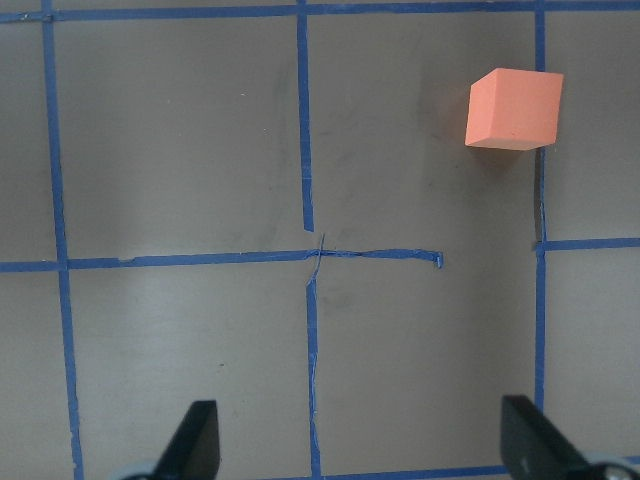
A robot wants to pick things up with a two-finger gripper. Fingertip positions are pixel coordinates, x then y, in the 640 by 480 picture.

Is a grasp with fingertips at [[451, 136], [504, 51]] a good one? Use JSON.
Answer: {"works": false, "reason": "slips"}

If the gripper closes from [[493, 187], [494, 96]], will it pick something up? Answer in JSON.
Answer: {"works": false, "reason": "finger_hits_object"}

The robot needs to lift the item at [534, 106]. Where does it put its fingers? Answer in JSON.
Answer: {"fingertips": [[496, 159], [523, 66]]}

